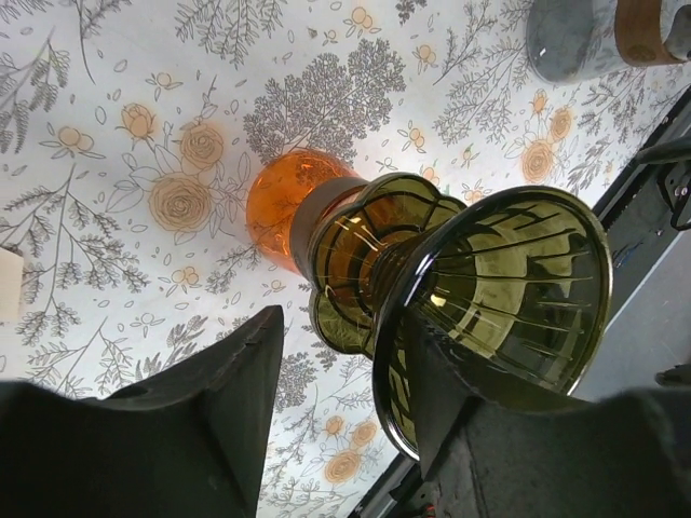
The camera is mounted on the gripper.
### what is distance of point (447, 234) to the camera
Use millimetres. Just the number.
120

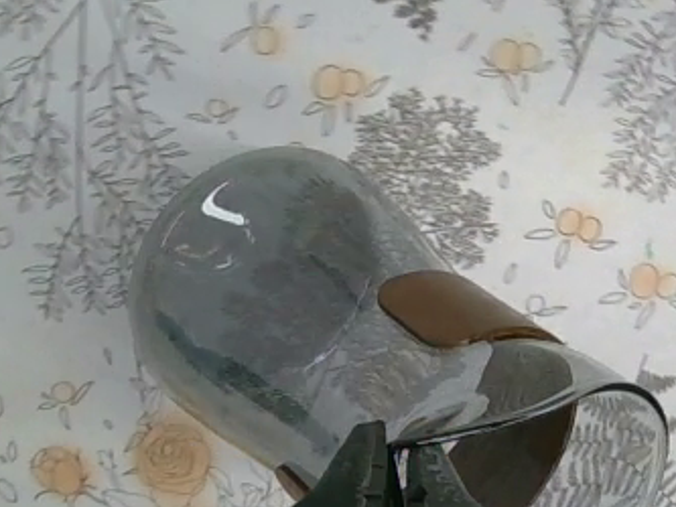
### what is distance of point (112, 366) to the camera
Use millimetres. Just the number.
278

